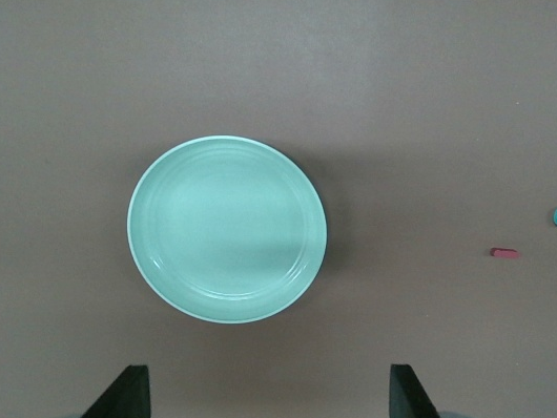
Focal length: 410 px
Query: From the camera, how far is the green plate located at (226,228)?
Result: Approximately 43.2 centimetres
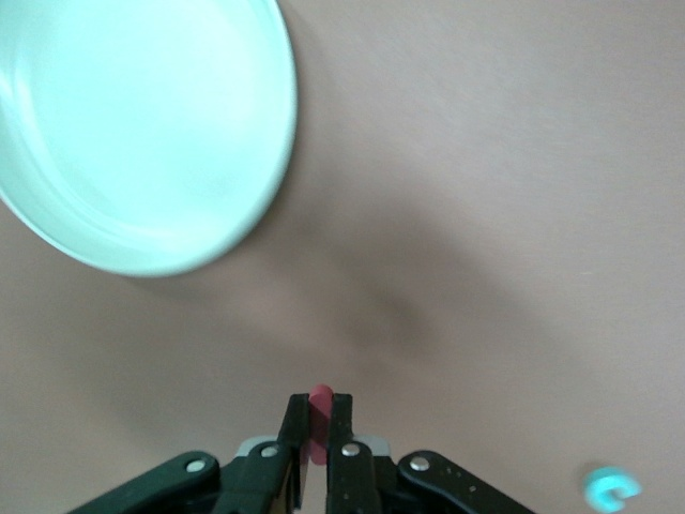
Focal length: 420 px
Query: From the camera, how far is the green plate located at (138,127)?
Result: Approximately 24.5 centimetres
